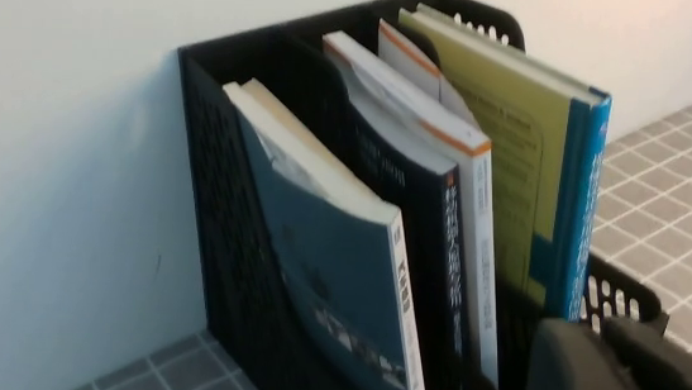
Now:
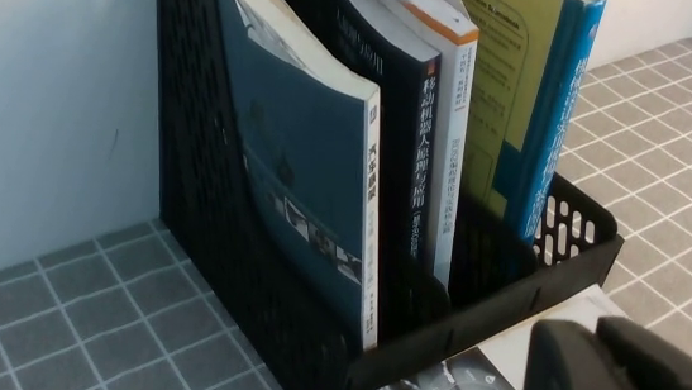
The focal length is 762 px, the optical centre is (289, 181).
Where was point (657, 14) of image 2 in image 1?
[678, 76]
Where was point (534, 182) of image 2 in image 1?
[570, 271]
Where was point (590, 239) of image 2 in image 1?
[635, 317]
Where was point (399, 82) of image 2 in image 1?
[422, 191]
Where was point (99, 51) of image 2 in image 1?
[139, 182]
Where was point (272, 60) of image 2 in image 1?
[298, 187]
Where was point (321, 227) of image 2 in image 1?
[362, 338]
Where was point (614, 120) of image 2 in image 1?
[648, 187]
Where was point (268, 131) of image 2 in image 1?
[302, 250]
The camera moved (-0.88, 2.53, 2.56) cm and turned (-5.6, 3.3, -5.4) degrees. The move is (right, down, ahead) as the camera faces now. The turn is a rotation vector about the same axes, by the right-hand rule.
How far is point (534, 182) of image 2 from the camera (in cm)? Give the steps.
Same point in image 1: (570, 271)
Lens distortion: small
With the camera's turn undone = (570, 271) rotated by (5.6, -3.3, 5.4) degrees = (513, 218)
Disparity in y = 218 - 182 = 36 px
Pixels from centre = 218 - 181 = 37 px
Depth = (focal length * move down - pixels from centre * move ahead) / disparity = (762 * 2.53 - 37 * 2.56) / 36 = (1927.86 - 94.72) / 36 = 1833.14 / 36 = 50.9 cm
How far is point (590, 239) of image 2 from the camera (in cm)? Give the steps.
Same point in image 1: (635, 317)
Lens distortion: small
With the camera's turn undone = (635, 317) rotated by (5.6, -3.3, 5.4) degrees = (569, 268)
Disparity in y = 268 - 239 = 29 px
Pixels from centre = 268 - 181 = 87 px
Depth = (focal length * move down - pixels from centre * move ahead) / disparity = (762 * 2.53 - 87 * 2.56) / 29 = (1927.86 - 222.72) / 29 = 1705.14 / 29 = 58.8 cm
